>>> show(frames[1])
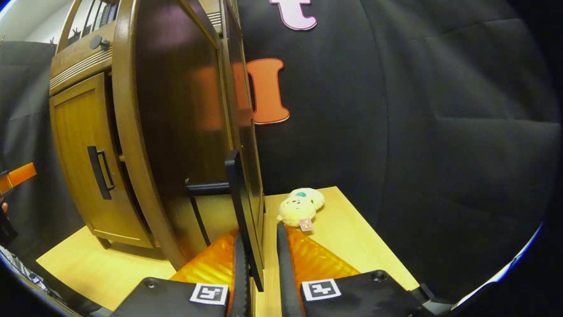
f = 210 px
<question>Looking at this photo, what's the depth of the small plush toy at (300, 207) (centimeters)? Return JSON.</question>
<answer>{"estimate_cm": 62.0}</answer>
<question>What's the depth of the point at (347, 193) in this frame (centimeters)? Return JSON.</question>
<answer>{"estimate_cm": 86.9}</answer>
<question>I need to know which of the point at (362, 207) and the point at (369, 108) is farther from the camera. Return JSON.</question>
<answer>{"estimate": "point at (362, 207)"}</answer>
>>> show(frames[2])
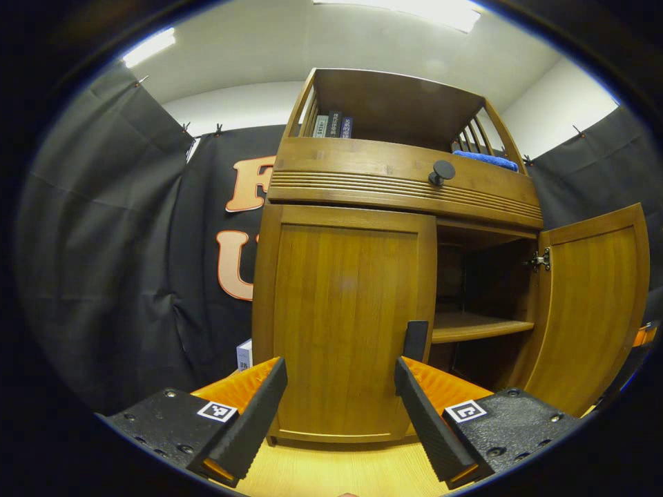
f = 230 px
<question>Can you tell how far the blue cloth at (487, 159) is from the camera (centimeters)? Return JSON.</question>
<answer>{"estimate_cm": 34.5}</answer>
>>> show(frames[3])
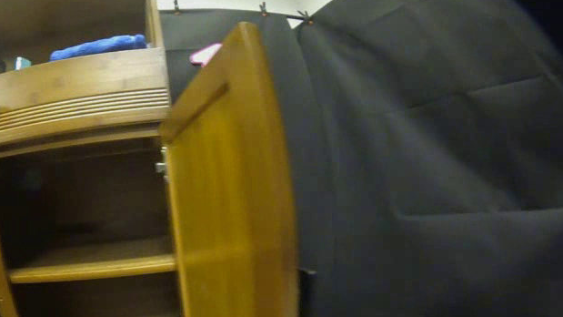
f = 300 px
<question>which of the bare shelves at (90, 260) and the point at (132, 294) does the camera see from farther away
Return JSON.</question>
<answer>{"estimate": "point at (132, 294)"}</answer>
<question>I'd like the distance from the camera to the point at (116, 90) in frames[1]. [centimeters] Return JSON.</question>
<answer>{"estimate_cm": 8.1}</answer>
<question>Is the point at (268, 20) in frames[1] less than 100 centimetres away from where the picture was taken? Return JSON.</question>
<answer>{"estimate": true}</answer>
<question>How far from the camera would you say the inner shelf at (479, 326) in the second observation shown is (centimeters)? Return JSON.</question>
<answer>{"estimate_cm": 34.4}</answer>
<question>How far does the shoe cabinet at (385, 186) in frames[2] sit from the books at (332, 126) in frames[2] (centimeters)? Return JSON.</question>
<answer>{"estimate_cm": 37.9}</answer>
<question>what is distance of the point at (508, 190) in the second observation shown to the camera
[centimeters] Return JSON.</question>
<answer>{"estimate_cm": 31.5}</answer>
